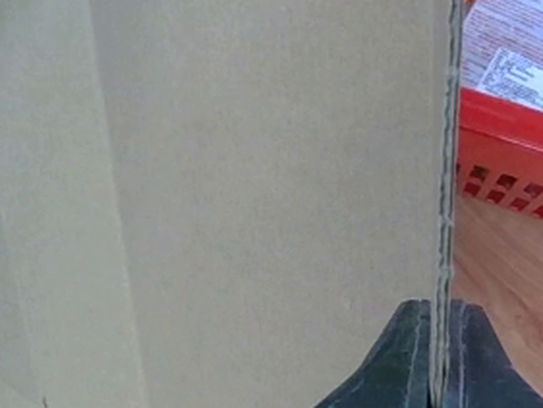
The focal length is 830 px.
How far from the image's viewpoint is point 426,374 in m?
0.10

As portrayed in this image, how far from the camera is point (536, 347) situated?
489 mm

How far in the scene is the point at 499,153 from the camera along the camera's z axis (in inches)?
12.67

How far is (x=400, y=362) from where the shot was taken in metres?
0.11

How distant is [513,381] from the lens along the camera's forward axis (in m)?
0.10
